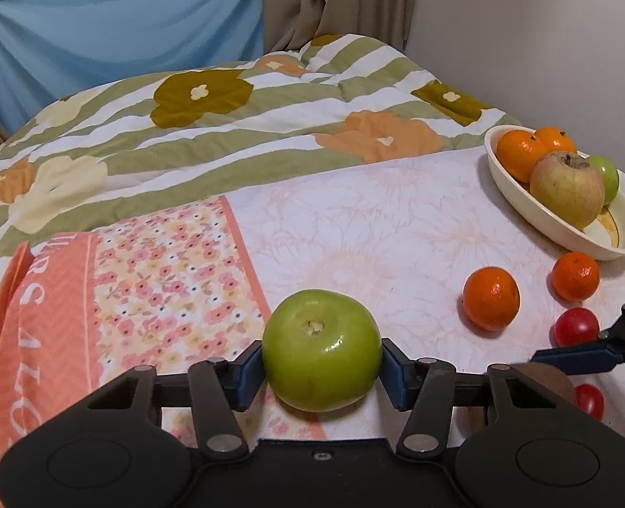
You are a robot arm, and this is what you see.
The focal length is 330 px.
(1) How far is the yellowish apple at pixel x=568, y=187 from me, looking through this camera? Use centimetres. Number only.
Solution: 19.9
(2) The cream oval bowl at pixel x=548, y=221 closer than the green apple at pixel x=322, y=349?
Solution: Nope.
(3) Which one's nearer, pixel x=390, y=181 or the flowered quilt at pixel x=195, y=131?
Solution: pixel x=390, y=181
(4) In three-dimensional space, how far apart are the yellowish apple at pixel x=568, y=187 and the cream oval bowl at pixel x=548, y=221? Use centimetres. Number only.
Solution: 3.3
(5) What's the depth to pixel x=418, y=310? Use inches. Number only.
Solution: 7.4
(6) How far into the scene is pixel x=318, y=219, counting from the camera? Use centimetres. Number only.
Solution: 23.8
